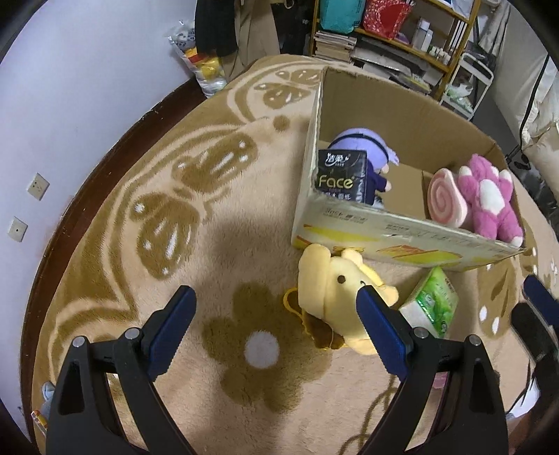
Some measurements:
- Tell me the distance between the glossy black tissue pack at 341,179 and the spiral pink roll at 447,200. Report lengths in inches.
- about 5.8 in
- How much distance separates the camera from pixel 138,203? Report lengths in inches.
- about 8.9 in
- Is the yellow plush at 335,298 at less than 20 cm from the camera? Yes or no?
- yes
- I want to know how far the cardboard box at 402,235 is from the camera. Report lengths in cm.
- about 12.5 cm
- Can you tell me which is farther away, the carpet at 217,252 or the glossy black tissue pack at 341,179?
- the carpet
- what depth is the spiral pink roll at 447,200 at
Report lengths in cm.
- about 18.5 cm
